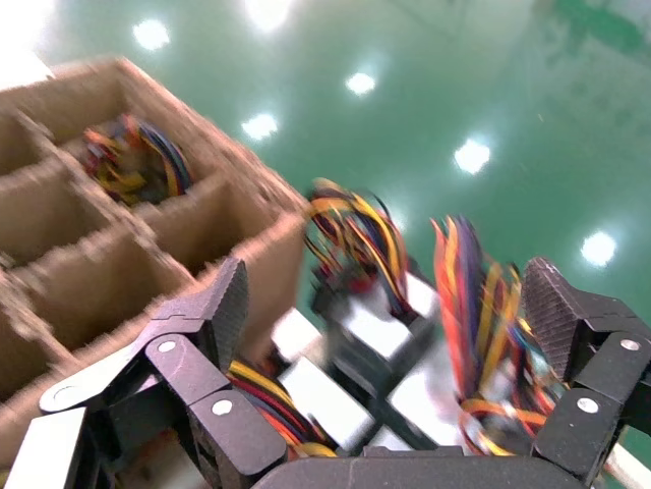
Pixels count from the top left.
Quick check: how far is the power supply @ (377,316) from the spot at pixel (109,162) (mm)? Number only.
266

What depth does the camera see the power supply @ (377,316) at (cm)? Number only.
36

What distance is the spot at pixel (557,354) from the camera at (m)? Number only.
0.12

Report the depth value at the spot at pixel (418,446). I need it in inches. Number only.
12

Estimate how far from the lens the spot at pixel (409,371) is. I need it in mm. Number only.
351

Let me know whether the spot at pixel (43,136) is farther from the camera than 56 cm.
no

